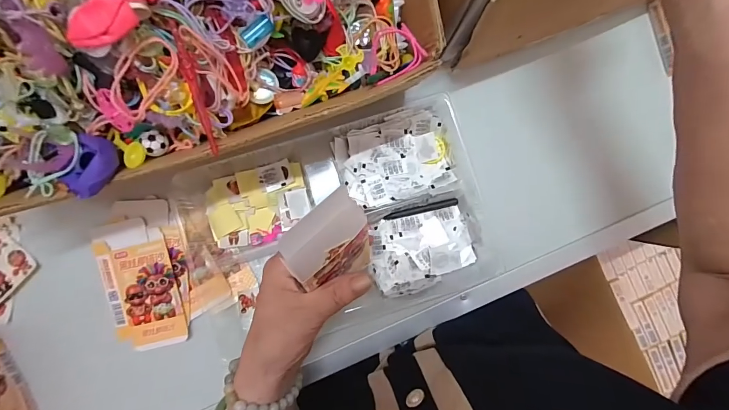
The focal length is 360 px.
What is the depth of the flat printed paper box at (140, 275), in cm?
40.9
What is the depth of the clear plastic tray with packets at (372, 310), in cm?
39.9
